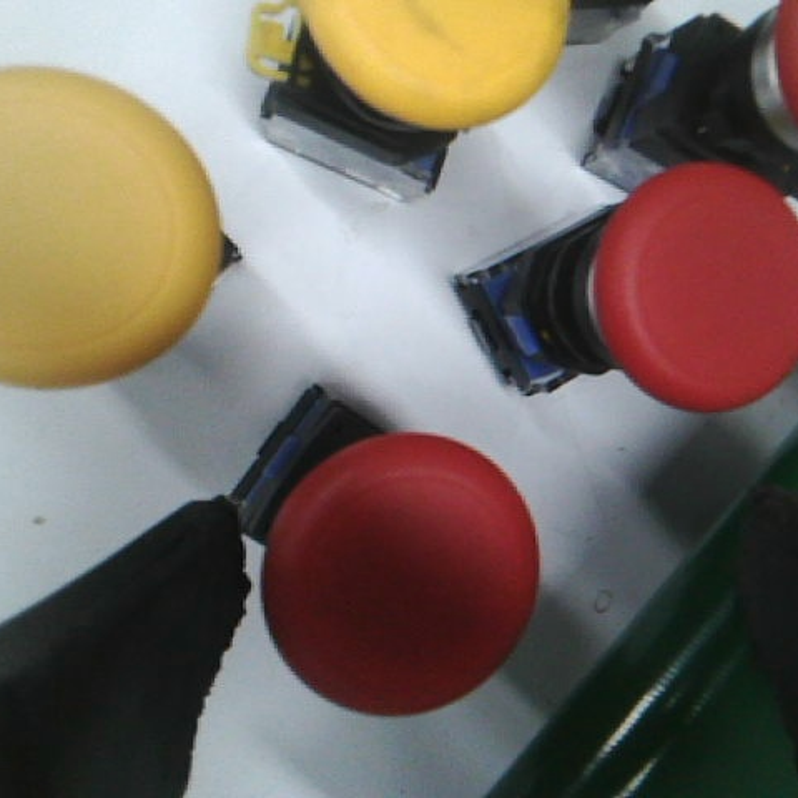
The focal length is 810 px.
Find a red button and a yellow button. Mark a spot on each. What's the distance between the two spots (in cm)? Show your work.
Red button: pixel (399, 586), depth ≈ 10.8 cm
Yellow button: pixel (88, 225), depth ≈ 9.6 cm
Difference across the image ≈ 5.7 cm
Depth difference = 10.8 - 9.6 = 1.2 cm
Total distance = sqrt(difference across the image^2 + depth difference^2) = sqrt(5.7^2 + 1.2^2) = 5.8 cm
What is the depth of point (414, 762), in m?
0.188
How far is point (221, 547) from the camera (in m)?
0.104
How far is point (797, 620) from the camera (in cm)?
9.9
